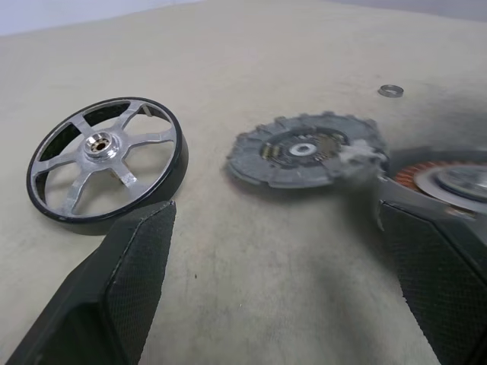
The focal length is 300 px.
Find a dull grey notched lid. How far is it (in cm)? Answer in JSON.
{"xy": [303, 151], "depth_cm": 16.0}
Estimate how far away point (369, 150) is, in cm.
14.5
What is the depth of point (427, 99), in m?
0.224
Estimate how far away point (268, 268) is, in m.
0.125
